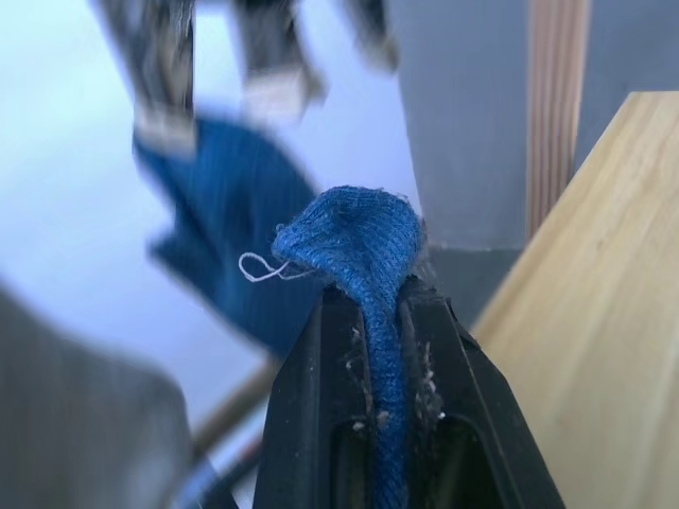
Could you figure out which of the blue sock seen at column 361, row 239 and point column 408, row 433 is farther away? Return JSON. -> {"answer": "blue sock seen at column 361, row 239"}
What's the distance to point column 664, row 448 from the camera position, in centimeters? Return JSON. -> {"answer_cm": 20.8}
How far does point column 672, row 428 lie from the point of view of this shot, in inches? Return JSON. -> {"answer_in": 8.4}
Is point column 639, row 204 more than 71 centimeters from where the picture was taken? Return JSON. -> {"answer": false}
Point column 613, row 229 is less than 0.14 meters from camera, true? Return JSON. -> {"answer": false}
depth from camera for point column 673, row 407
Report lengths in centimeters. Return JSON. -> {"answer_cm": 21.8}
